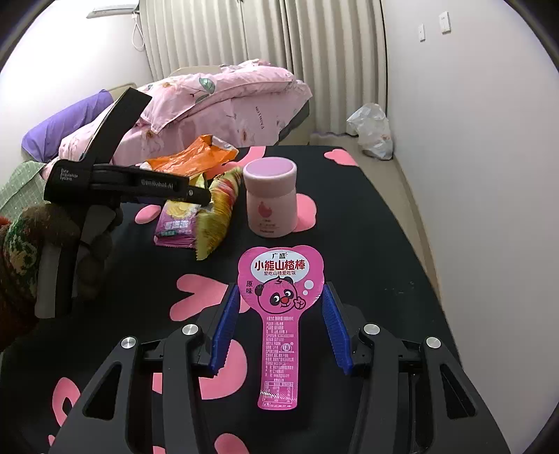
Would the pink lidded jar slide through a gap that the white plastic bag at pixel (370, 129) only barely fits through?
yes
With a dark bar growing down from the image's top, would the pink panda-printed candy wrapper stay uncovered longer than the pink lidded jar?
yes
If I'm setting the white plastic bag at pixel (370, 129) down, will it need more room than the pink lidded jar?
yes
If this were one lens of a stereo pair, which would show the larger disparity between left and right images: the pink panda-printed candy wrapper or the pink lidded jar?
the pink panda-printed candy wrapper
